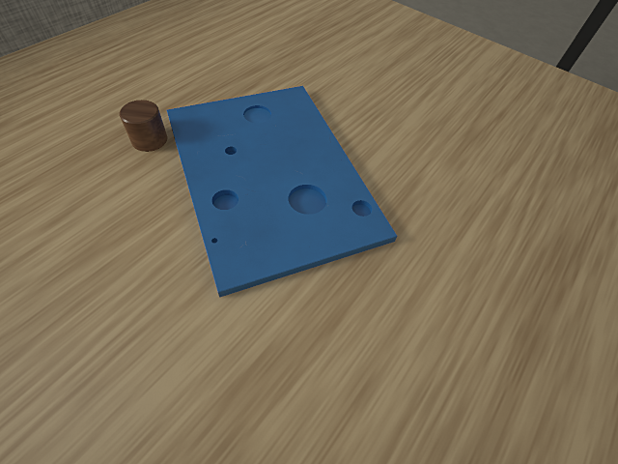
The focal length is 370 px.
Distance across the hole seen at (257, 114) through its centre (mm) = 29 millimeters
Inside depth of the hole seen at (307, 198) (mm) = 6 millimeters
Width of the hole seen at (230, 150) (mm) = 11 millimeters
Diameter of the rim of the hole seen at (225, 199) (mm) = 22 millimeters
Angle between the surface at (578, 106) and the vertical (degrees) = 90 degrees
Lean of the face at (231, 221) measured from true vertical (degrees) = 90 degrees
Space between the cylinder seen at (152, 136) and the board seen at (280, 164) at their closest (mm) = 6 millimeters
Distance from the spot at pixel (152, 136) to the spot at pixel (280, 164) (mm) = 121 millimeters
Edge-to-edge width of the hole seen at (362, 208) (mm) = 18 millimeters
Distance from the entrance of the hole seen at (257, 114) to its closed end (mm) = 3 millimeters
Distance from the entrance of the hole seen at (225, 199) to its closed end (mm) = 7 millimeters
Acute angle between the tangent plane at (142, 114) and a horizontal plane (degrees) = 0 degrees
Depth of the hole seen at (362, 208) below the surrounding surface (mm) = 5 millimeters
